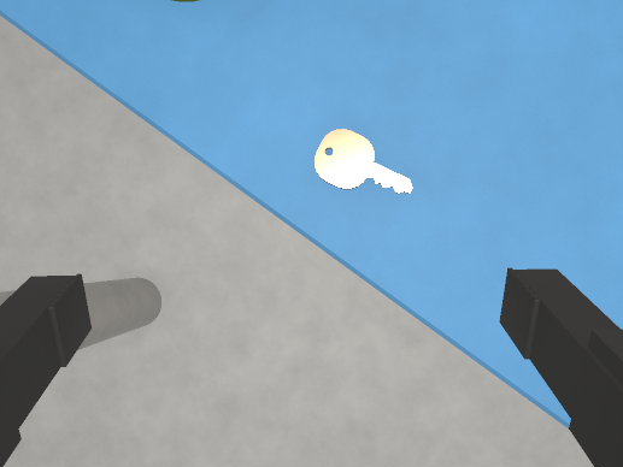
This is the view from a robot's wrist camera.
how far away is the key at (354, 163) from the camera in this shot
About 0.243 m.
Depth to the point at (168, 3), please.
About 0.253 m.
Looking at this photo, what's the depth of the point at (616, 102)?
About 0.241 m.
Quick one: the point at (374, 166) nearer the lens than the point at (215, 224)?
Yep.
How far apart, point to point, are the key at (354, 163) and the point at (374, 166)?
About 0.009 m.
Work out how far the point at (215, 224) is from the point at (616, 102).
About 0.782 m.
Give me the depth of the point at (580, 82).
About 0.242 m.
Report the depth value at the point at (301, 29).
About 0.250 m.
